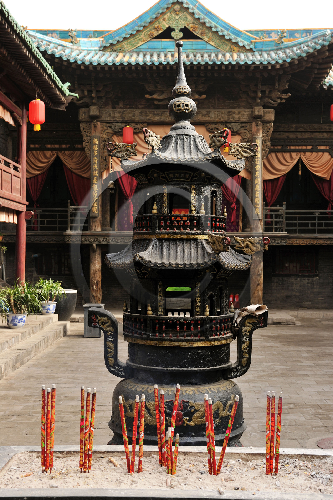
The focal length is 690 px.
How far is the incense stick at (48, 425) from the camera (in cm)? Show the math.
Edge pixels: (48, 388), (46, 471)
Real size ≈ 33.2 cm
Size in pixels = √((48 - 46)² + (471 - 388)²) = 83 px
Depth = focal length × real size / size in pixels = 690 × 33.2 / 83 = 276.0 cm
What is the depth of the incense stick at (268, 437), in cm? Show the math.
Edge pixels: (268, 390), (267, 474)
Real size ≈ 33.0 cm
Size in pixels = √((268 - 267)² + (474 - 390)²) = 84 px
Depth = focal length × real size / size in pixels = 690 × 33.0 / 84 = 271.1 cm
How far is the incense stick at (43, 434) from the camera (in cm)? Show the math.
Edge pixels: (43, 384), (43, 472)
Real size ≈ 34.7 cm
Size in pixels = 472 - 384 = 88 px
Depth = focal length × real size / size in pixels = 690 × 34.7 / 88 = 272.1 cm
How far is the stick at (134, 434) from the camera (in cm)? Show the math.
Edge pixels: (137, 395), (132, 473)
Real size ≈ 34.4 cm
Size in pixels = √((137 - 132)² + (473 - 395)²) = 78 px
Depth = focal length × real size / size in pixels = 690 × 34.4 / 78 = 304.3 cm
